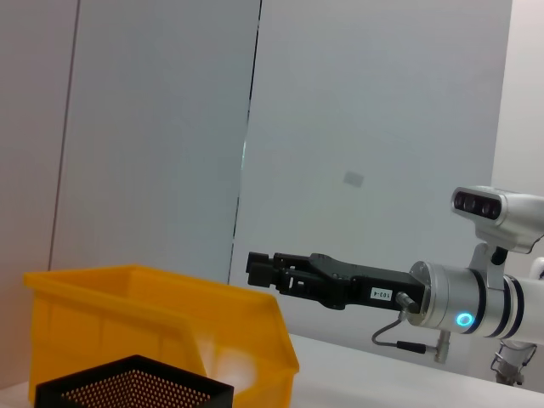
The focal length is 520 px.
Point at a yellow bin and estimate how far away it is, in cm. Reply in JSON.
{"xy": [219, 331], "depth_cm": 51.8}
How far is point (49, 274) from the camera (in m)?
0.482
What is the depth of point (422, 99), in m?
0.815
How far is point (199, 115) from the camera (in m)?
0.766
